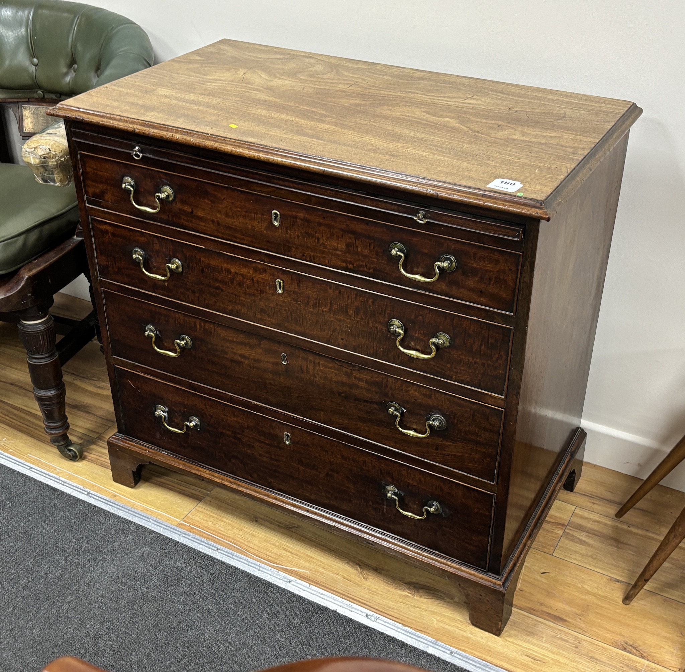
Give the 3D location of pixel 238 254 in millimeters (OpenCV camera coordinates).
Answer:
(-198, -155, 1520)

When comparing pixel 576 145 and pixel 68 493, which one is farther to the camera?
pixel 68 493

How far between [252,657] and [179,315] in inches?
28.1

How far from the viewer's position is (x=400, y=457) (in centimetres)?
158

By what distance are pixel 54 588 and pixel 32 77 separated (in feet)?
4.39

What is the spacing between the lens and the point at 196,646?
1.63m

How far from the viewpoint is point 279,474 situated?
5.83 feet

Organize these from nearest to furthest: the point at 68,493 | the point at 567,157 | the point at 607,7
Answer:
1. the point at 567,157
2. the point at 607,7
3. the point at 68,493

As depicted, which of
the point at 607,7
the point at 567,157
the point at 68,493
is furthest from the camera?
the point at 68,493

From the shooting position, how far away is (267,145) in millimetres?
1350

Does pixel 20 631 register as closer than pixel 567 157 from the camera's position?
No

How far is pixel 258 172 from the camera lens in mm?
1396

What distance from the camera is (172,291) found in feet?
5.44

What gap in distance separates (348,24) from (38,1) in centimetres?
87

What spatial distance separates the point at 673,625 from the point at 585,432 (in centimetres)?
50

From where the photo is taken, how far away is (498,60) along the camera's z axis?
5.75ft

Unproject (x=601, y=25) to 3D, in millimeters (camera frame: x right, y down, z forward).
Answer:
(529, -636, 1632)

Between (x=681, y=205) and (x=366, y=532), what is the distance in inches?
38.5

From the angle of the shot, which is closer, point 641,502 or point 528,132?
point 528,132

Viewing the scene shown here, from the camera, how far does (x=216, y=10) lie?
2020 millimetres

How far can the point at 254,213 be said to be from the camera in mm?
1453

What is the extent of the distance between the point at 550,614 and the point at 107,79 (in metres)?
1.56

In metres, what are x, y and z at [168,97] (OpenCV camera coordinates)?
(-0.34, -0.46, 1.55)
